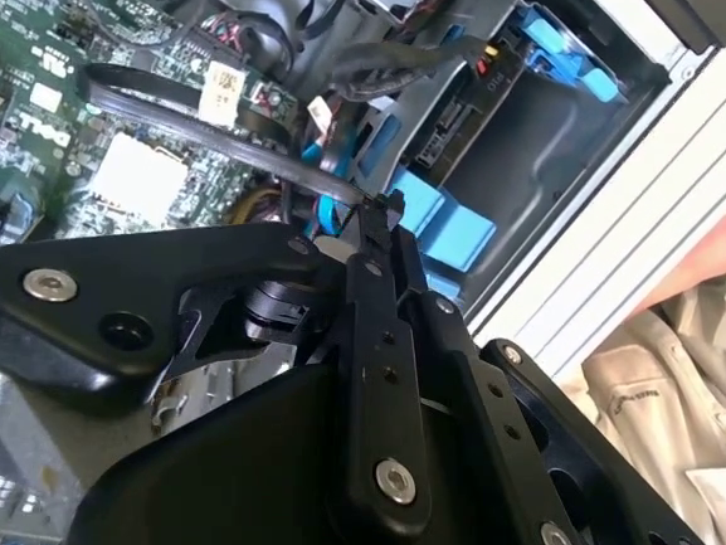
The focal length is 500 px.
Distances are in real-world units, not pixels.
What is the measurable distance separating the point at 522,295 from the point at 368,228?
342 millimetres

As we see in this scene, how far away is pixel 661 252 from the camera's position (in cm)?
45.8

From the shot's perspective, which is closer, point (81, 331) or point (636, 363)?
point (81, 331)

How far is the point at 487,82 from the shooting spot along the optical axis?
179mm

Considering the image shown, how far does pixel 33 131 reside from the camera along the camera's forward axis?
0.914 feet

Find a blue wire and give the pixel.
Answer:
(327, 219)

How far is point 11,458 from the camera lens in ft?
0.23

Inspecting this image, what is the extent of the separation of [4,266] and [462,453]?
0.243 feet

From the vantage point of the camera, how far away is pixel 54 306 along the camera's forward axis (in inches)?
2.62

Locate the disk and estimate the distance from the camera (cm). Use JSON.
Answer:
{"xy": [461, 112], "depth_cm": 19.3}

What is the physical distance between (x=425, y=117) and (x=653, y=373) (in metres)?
0.52

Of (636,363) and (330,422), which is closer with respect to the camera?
(330,422)

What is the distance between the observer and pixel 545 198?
0.737 ft

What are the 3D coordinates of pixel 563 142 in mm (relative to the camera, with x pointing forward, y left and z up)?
(232, -94, 61)

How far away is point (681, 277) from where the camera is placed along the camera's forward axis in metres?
0.54

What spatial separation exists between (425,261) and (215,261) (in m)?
0.14

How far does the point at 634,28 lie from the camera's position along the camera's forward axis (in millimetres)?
172

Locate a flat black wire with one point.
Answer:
(173,120)

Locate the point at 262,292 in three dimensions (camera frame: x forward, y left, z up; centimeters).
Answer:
(10.3, 2.1, -0.4)

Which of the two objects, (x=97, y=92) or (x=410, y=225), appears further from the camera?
(x=410, y=225)
